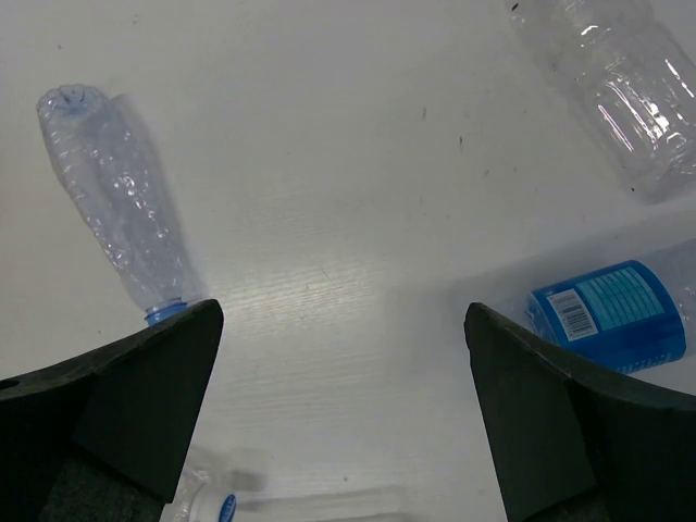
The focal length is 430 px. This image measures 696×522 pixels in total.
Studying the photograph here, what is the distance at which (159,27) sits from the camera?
368 millimetres

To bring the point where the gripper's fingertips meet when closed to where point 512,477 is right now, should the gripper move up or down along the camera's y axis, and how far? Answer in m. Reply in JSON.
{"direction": "down", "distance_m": 0.035}

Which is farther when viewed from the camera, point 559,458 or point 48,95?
point 48,95

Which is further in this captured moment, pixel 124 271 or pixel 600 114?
pixel 124 271

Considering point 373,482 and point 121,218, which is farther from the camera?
point 121,218

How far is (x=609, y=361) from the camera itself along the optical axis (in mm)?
232

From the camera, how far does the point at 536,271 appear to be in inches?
11.71

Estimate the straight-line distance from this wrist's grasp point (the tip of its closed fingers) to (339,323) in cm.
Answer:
17.8

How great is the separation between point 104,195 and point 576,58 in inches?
15.07

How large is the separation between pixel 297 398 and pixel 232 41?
0.969 feet

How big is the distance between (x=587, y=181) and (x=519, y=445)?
9.80 inches

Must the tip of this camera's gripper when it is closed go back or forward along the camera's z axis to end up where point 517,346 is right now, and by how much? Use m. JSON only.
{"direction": "back", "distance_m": 0.048}

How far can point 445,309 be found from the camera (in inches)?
12.16

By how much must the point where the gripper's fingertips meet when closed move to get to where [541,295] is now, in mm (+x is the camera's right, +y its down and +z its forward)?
(117, 4, 108)

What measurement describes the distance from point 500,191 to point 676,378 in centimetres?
16.8

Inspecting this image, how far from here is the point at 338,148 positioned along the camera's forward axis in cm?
33.1

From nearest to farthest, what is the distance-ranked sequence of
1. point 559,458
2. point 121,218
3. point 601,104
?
point 559,458 → point 601,104 → point 121,218

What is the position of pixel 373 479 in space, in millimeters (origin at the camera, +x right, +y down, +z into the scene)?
(12, 163, 313)

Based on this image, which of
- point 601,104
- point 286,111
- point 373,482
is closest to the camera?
point 601,104

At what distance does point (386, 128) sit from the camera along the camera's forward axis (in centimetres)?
32.4

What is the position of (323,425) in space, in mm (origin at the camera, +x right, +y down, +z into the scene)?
(-26, 127, 323)

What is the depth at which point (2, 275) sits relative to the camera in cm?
39.0

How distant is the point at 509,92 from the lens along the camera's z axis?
0.307 m

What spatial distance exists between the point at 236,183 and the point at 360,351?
16.7cm

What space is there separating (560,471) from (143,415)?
0.296 feet

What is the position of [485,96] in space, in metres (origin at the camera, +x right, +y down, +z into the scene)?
(0.094, -0.118, 0.310)

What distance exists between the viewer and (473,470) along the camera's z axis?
0.299 meters
